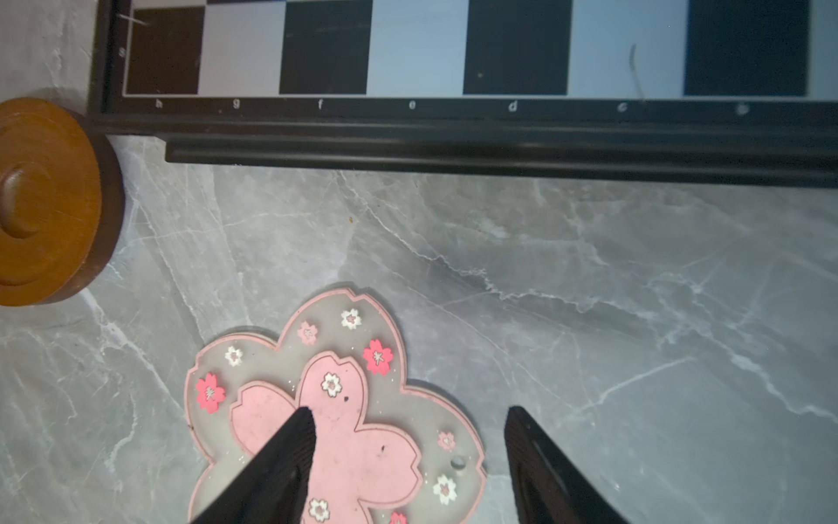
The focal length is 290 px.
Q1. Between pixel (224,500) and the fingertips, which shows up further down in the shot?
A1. pixel (224,500)

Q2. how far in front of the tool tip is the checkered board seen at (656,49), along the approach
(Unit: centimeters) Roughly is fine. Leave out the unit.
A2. 5

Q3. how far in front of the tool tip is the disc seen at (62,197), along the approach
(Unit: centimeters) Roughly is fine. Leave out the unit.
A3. 9

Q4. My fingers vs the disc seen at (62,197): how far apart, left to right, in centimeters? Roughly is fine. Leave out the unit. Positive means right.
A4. -19

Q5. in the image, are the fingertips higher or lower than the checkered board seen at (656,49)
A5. lower

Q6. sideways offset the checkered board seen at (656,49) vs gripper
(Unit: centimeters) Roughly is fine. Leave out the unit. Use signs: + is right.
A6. 8

